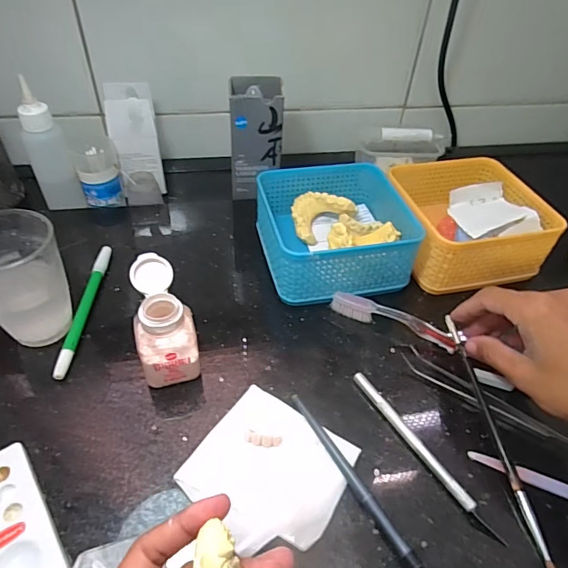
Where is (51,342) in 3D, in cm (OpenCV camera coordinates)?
(-18.8, 4.7, 36.2)

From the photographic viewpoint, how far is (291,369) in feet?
1.168

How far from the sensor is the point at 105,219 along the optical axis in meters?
0.533

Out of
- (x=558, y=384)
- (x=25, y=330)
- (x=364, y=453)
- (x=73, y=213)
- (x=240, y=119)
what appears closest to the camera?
(x=558, y=384)

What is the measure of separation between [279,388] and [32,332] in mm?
196

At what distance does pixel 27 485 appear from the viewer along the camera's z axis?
0.275 metres

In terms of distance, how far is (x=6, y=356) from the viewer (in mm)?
349

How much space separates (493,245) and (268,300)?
20.4 centimetres

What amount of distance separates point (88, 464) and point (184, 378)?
84mm

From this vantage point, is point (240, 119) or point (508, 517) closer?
point (508, 517)

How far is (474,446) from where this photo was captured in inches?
12.47

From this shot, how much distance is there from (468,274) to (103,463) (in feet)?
1.099

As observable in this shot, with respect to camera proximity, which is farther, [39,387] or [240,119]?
[240,119]

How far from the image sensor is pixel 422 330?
1.230ft

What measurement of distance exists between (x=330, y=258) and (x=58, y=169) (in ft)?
1.005

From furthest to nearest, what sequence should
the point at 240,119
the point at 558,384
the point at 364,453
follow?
the point at 240,119, the point at 364,453, the point at 558,384

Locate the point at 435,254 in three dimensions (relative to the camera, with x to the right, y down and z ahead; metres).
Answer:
(0.134, -0.026, 0.396)

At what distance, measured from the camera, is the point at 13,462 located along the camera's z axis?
0.930 ft

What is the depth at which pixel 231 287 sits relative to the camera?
1.361ft

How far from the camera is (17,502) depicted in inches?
10.52

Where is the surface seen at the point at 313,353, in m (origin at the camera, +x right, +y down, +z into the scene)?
(0.024, 0.057, 0.369)

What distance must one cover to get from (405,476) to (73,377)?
0.252 meters
